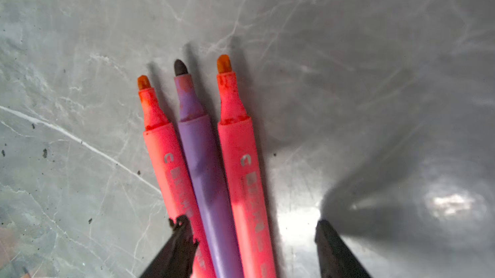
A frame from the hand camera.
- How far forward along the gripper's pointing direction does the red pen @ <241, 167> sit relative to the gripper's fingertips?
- Approximately 1.5 centimeters
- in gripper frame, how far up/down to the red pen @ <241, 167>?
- 2.1 centimeters up
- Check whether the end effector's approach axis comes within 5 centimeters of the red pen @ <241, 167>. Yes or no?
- Yes
